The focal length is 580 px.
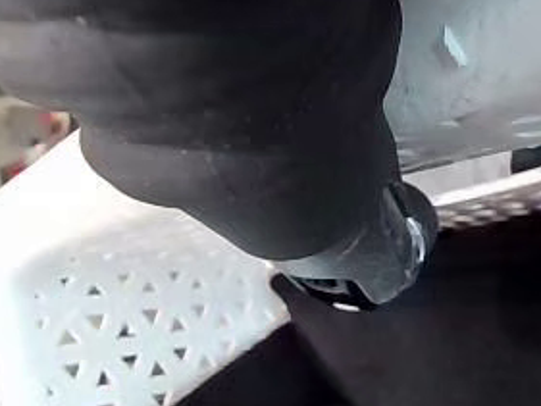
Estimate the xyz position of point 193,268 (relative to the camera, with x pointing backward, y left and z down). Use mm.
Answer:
(-213, 26, 23)

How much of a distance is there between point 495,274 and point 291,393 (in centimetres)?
7.6

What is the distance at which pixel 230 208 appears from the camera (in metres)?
0.07

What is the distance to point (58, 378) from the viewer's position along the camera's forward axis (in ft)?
0.63

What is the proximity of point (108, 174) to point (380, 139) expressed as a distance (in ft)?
0.11

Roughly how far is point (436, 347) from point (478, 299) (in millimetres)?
20

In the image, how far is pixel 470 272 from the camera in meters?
0.17

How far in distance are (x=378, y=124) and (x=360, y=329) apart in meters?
0.12

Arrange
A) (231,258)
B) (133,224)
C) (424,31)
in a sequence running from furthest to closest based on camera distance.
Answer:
(231,258) → (133,224) → (424,31)

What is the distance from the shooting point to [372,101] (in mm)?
70

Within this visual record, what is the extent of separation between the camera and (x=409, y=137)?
0.09 meters

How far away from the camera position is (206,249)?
215mm

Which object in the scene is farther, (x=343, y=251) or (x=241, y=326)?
(x=241, y=326)

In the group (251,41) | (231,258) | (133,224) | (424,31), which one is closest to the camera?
(251,41)

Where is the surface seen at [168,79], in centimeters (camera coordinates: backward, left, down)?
(-5.6, 0.9, -1.1)

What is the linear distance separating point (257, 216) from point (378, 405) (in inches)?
4.75

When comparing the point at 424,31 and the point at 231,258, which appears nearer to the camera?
the point at 424,31

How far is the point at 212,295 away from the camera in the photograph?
21.7 centimetres

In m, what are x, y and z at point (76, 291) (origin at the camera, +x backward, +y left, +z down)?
(-0.195, 0.060, 0.028)

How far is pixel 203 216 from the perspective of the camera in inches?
2.97

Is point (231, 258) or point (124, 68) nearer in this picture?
point (124, 68)

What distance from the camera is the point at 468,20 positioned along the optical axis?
0.07 m

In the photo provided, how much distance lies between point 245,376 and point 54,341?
59 mm
